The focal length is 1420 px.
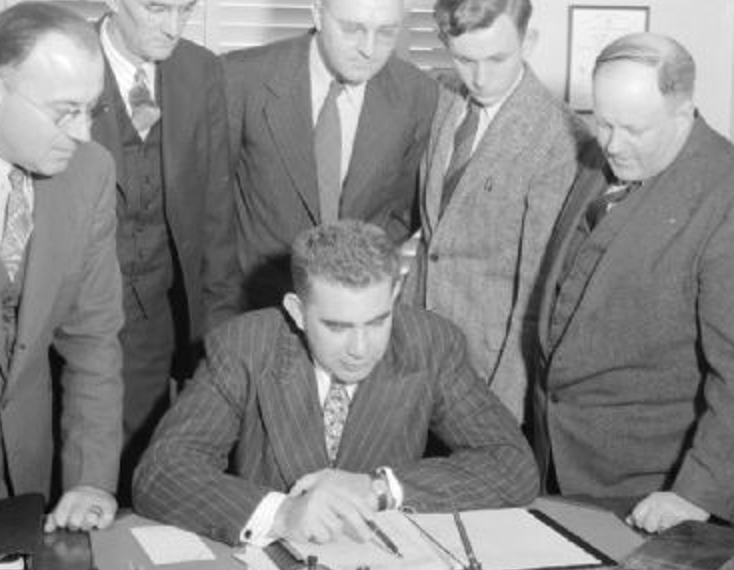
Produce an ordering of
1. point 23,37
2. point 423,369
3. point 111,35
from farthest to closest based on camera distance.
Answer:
point 111,35
point 423,369
point 23,37

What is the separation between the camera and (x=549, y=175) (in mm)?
3190

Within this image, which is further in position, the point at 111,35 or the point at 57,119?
the point at 111,35

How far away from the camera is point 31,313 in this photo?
2.48 m

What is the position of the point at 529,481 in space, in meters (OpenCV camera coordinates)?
(0.30, 0.36, 2.64)

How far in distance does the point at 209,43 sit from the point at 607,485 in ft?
7.36

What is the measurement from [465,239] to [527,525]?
956 millimetres

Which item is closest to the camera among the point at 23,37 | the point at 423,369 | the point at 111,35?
the point at 23,37

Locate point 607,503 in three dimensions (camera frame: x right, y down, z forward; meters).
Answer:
(0.44, 0.40, 2.63)

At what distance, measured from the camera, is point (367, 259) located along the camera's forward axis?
8.43 ft

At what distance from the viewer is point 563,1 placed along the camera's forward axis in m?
4.70

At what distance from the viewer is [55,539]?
7.60 feet

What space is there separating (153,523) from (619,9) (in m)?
2.92

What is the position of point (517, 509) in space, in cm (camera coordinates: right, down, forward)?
(27, 40, 259)

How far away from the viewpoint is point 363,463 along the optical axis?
267cm

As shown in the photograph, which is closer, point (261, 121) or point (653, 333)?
point (653, 333)

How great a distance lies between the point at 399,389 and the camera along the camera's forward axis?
8.82 ft

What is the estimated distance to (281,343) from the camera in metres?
2.70

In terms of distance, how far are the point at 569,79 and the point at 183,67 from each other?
1.77 meters

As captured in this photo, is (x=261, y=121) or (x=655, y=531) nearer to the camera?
(x=655, y=531)

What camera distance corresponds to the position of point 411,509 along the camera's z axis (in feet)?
8.21

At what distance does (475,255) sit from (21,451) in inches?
46.7

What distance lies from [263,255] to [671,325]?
1125 millimetres
